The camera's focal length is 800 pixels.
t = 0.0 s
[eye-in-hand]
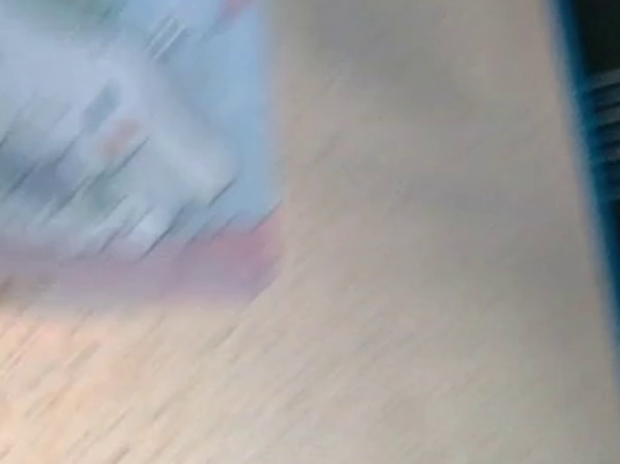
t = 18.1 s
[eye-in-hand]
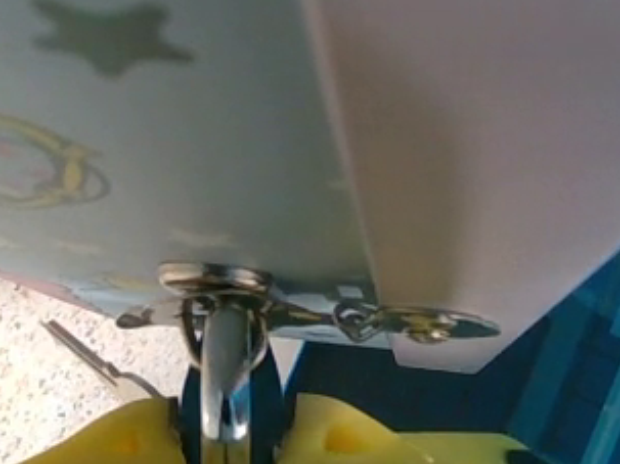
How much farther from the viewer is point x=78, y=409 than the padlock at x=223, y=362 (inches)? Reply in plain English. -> By about 7.9 inches.
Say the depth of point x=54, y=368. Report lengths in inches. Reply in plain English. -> Looks like 9.7 inches.
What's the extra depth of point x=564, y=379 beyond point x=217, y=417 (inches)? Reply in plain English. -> 23.5 inches behind.
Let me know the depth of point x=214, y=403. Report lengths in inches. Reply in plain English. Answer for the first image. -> That's 12.5 inches.
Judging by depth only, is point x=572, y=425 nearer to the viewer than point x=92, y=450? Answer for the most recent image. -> no
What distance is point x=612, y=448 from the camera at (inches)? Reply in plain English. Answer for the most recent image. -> 26.1 inches from the camera.
